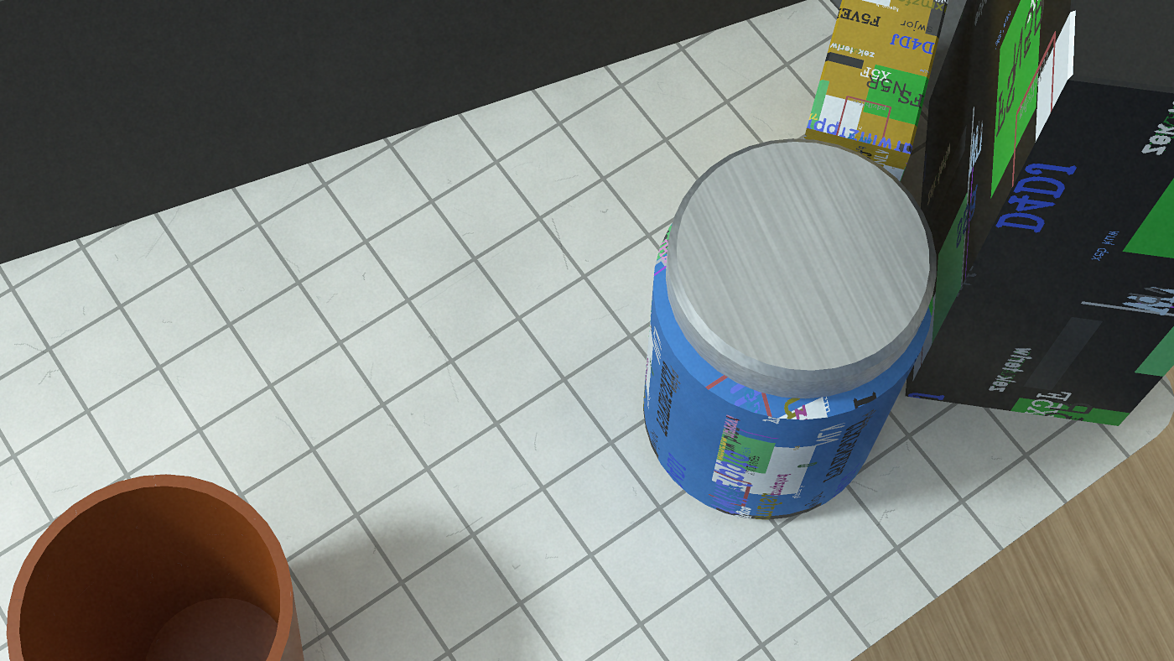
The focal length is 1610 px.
Q: Which is nearer to us in this shot, the jar seen at (784, 325) or the spot at pixel (935, 162)?
A: jar seen at (784, 325)
Q: distance from the spot at pixel (15, 320) to the jar seen at (784, 325) (centimeters)? Digits only.
A: 25.1
Q: Depth check: which is nearer the camera, the spot at pixel (833, 406) or the spot at pixel (387, 331)?
A: spot at pixel (833, 406)
Q: Work out how far the spot at pixel (906, 402) is from the camera's viewpoint. In centimeters, please. Digits only.
A: 48.1
